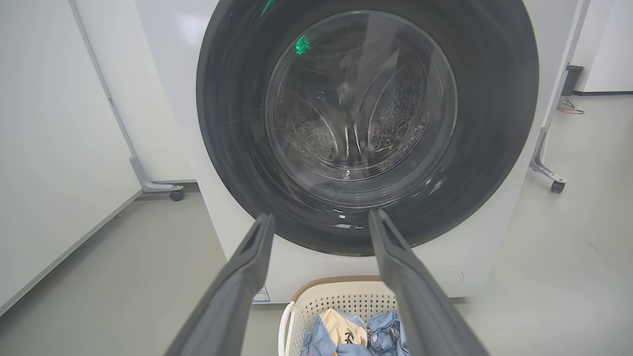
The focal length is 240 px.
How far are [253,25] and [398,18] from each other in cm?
17.6

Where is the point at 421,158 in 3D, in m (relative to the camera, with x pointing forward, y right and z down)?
(0.403, 0.173, -0.033)

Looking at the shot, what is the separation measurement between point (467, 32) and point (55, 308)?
1029 mm

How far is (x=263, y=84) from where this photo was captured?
1.128ft

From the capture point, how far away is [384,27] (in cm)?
31.7

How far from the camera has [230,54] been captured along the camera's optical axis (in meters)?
0.311

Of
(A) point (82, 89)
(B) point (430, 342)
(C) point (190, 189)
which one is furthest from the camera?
(C) point (190, 189)

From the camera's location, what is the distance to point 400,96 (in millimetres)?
380

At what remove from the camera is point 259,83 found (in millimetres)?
341

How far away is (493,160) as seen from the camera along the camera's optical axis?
34.4 cm

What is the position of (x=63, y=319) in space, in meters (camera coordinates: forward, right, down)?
(0.541, -0.618, 0.345)

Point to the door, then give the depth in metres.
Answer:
(496, 99), 0.319 metres

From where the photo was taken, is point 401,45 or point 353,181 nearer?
point 401,45

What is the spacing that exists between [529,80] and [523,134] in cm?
6.8

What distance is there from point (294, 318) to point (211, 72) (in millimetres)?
410

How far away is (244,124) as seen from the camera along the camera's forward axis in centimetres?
35.8

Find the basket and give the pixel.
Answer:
[341, 293]

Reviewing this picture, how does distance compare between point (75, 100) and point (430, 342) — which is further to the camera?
point (75, 100)

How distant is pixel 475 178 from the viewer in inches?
14.05
